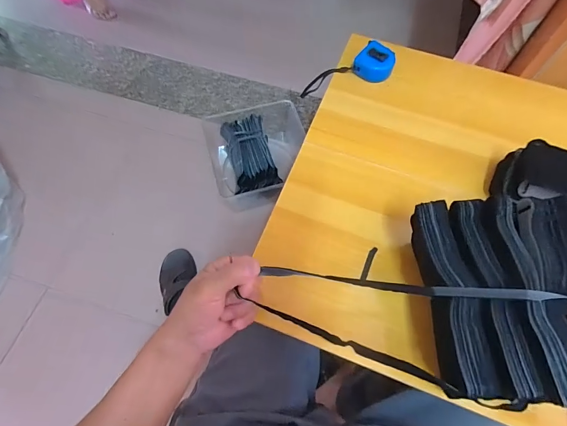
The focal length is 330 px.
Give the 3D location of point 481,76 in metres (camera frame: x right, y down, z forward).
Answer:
(0.351, -0.241, 0.581)

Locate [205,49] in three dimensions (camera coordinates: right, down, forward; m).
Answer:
(-0.361, -0.751, 1.510)

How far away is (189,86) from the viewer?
4.153 ft

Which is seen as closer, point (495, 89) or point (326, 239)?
point (326, 239)

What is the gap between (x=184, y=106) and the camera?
122.6 cm

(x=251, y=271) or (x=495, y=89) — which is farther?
(x=495, y=89)

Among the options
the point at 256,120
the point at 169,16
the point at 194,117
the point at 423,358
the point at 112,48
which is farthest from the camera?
the point at 169,16

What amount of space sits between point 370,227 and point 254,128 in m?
0.63

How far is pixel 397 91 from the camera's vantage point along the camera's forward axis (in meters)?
0.63

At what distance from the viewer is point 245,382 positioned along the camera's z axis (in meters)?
0.49

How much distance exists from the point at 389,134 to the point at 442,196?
139 millimetres

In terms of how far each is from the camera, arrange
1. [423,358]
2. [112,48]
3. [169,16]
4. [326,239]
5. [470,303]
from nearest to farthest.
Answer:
1. [470,303]
2. [423,358]
3. [326,239]
4. [112,48]
5. [169,16]

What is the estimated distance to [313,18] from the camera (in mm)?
1557

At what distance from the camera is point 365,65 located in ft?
1.96

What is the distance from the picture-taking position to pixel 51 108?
1211 mm

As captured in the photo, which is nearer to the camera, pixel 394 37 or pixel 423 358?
pixel 423 358

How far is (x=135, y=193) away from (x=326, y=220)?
2.336 ft

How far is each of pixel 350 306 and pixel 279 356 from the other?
16.2cm

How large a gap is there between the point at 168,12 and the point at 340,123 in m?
1.39

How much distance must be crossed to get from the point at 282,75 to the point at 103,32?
80.2cm

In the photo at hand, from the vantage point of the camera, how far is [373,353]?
33.4 centimetres

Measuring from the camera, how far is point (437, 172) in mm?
534

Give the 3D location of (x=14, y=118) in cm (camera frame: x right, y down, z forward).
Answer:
(-94.3, -33.2, 114.9)
